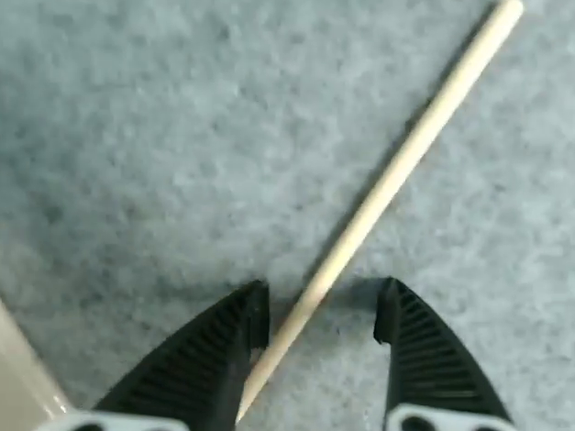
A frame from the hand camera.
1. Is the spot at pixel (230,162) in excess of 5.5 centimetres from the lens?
Yes.
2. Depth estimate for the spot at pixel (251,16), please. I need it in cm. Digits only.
9.4
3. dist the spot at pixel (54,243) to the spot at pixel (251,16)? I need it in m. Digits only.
0.079
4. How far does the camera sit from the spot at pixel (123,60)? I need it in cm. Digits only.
9.8
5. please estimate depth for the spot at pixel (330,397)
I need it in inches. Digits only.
5.1
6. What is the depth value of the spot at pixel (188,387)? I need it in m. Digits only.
0.084
